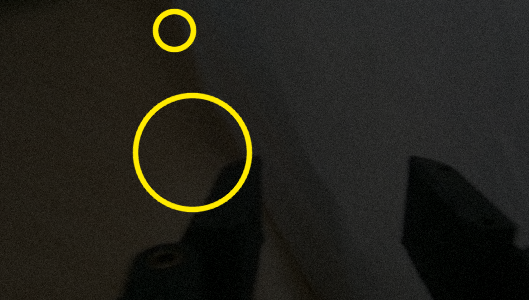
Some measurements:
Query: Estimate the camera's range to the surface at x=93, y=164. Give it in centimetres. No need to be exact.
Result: 15
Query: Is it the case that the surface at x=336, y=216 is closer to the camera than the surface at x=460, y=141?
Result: yes
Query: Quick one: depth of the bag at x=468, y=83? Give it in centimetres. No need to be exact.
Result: 18
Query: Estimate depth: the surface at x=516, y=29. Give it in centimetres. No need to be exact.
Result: 21
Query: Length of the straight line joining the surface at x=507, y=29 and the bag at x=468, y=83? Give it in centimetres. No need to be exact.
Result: 5
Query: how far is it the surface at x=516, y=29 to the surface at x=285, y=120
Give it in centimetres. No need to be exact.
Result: 14
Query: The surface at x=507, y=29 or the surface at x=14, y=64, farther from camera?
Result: surface at x=507, y=29
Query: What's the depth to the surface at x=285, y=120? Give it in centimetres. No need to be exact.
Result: 17
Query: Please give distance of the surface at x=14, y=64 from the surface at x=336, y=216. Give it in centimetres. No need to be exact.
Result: 15
